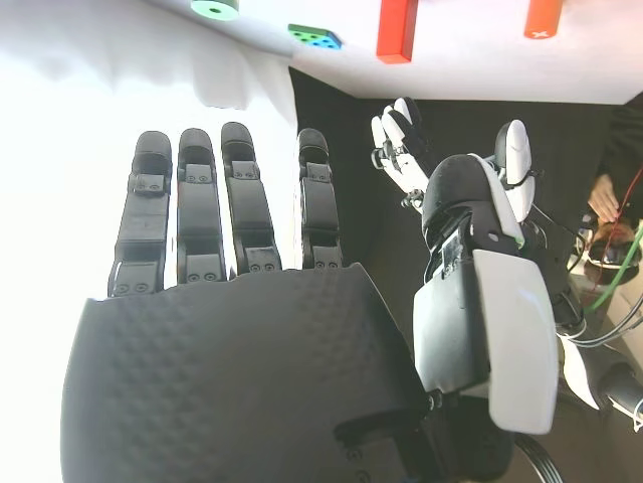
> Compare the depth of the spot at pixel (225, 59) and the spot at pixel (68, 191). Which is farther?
the spot at pixel (225, 59)
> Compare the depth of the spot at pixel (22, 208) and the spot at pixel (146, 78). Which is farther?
the spot at pixel (146, 78)
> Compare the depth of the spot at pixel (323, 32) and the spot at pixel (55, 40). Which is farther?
the spot at pixel (323, 32)
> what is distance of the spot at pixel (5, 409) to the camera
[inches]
about 13.5 in
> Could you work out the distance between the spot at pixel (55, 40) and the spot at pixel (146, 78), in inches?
about 3.8 in
